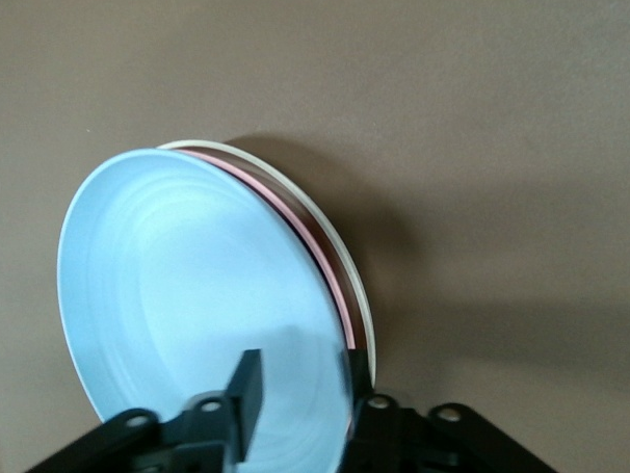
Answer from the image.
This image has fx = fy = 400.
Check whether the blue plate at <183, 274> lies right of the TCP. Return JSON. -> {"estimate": false}
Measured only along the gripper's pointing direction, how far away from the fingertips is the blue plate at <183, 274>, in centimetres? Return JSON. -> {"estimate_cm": 5.7}
